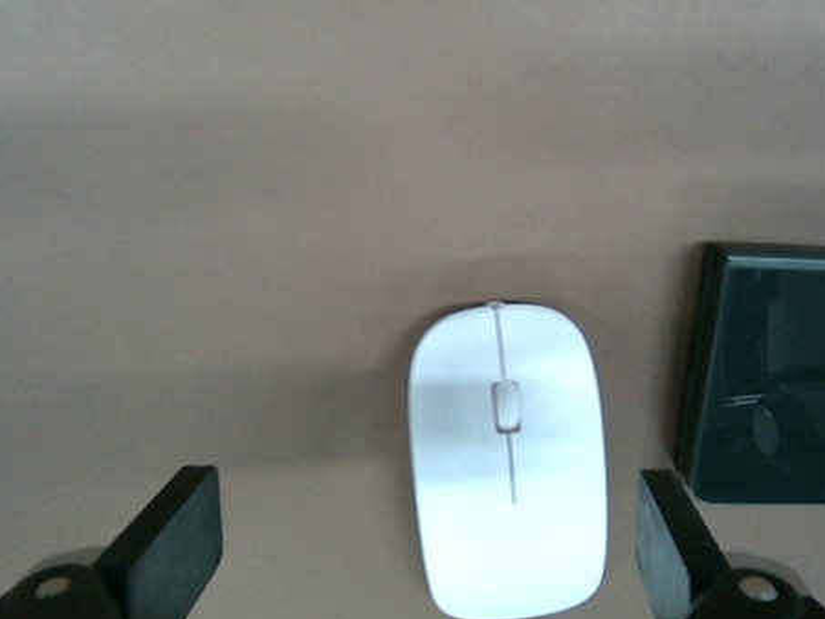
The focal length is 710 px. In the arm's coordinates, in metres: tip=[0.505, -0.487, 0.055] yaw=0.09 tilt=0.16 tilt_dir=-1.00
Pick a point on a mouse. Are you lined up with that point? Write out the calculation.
Mouse: at (506, 405)
Where the gripper would land: (426, 421)
Error right in the picture ~ 0.023 m
Error up in the picture ~ 0.005 m
Picture right, in the arm's axes = (cos(yaw), sin(yaw)) = (cos(0.09), sin(0.09)) = (0.996, 0.090)
Picture up, in the arm's axes = (-sin(yaw), cos(yaw)) = (-0.090, 0.996)
Move = error right * picture right + error up * picture up = 0.023 * (0.996, 0.090) + 0.005 * (-0.090, 0.996) = (0.022, 0.007) m
Target = tip + move = (0.505, -0.487) + (0.022, 0.007) = (0.527, -0.480) m
Distance to move = sqrt(0.022**2 + 0.007**2) = 0.023 m
Lined up (within 0.02 m)? 0.023 >= 0.02, so no
